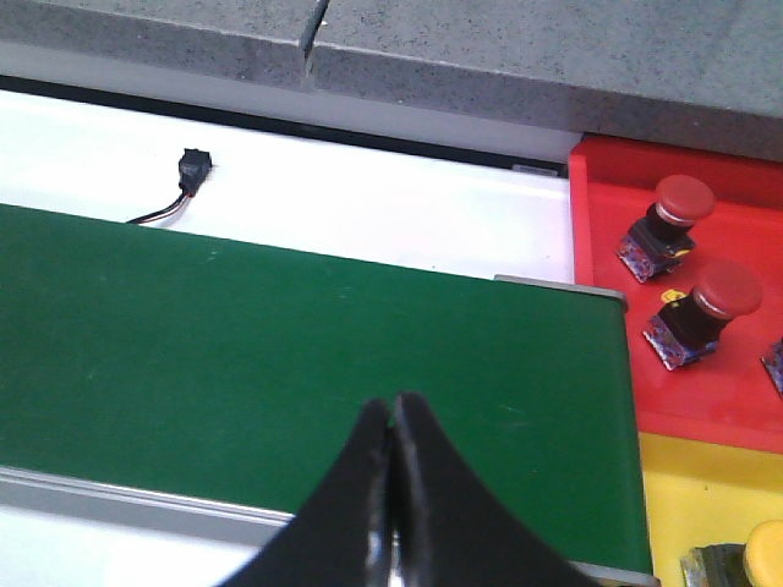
- Is the red cap located at 686,198 leftward or rightward of the gripper?
- right
- Relative to my gripper, is the red tray located at 722,400 on the left or the right?
- right
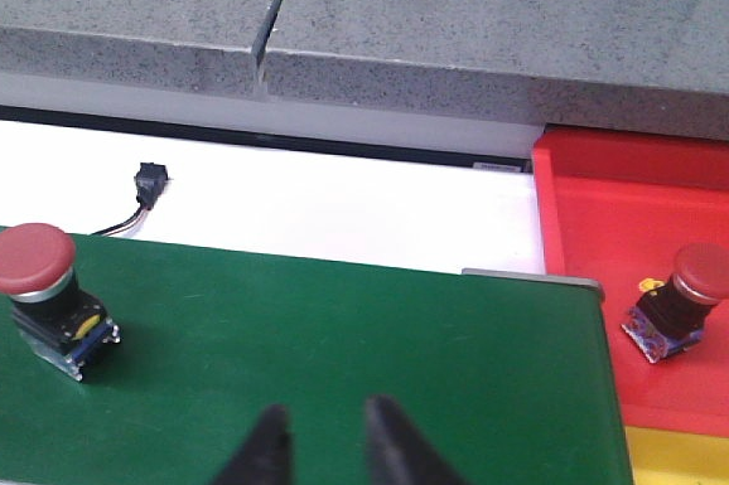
- Is the yellow tray located at 680,469 leftward or rightward of the gripper?
- right
- Relative to my gripper, is the red button located at 27,256 on the left or the right?
- left
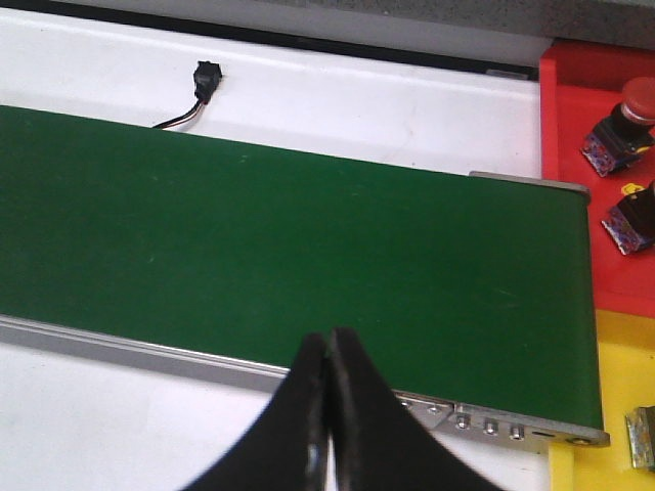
- Is the red tray located at 585,76 leftward or rightward of the gripper?
- right
- Relative to my gripper, is the yellow tray located at 626,337 on the left or the right?
- right
